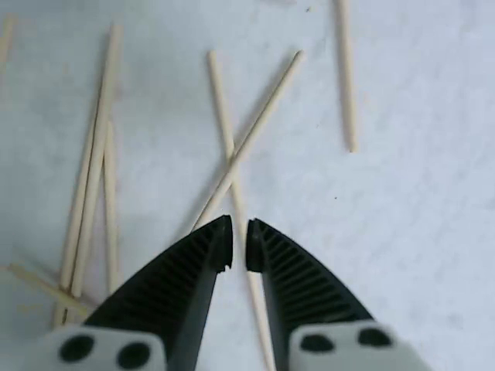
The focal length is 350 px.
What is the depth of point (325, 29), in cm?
17.6
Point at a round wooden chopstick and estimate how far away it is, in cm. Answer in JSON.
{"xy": [109, 83], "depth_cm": 17.6}
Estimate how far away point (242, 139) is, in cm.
18.4
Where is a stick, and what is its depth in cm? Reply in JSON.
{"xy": [224, 185], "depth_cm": 18.7}
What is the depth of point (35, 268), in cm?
19.3
